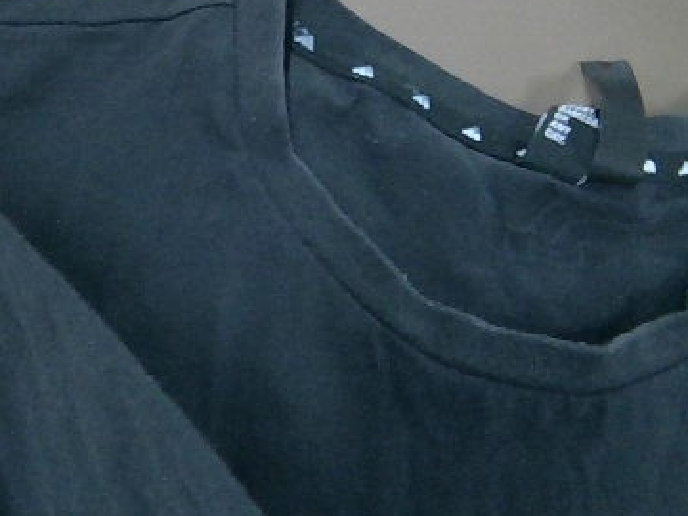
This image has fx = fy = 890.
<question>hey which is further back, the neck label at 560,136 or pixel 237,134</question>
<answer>The neck label at 560,136.</answer>
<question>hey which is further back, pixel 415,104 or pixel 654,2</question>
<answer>Pixel 654,2.</answer>
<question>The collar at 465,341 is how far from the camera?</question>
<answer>0.261 meters.</answer>
